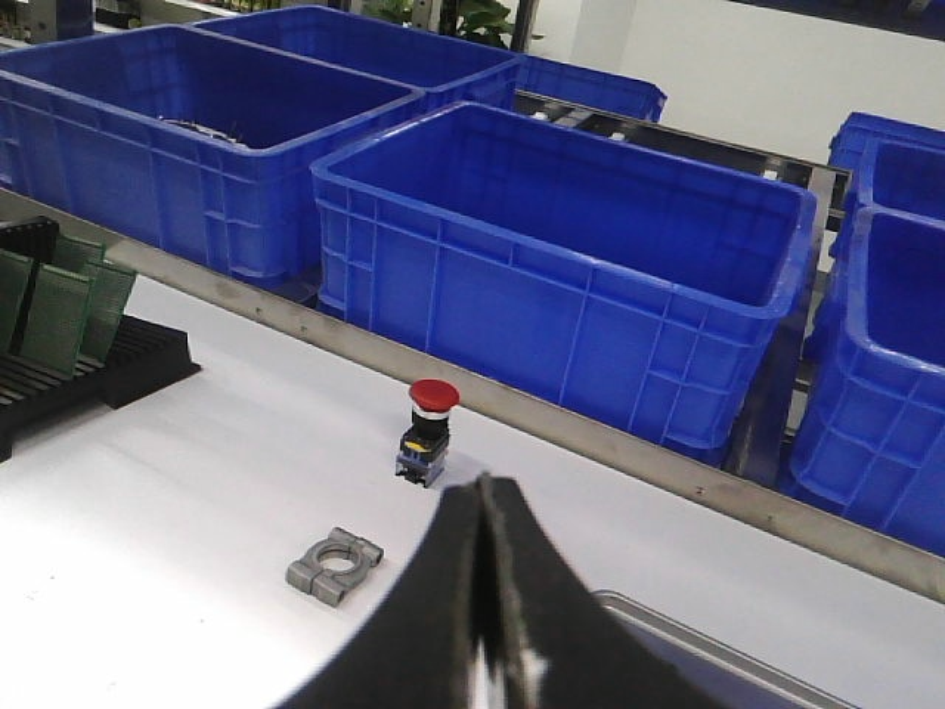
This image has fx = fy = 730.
Question: Relative to the camera, where is the red-capped push button? Axes are x right, y up, z forward; units are millimetres.
Answer: (-25, -43, 543)

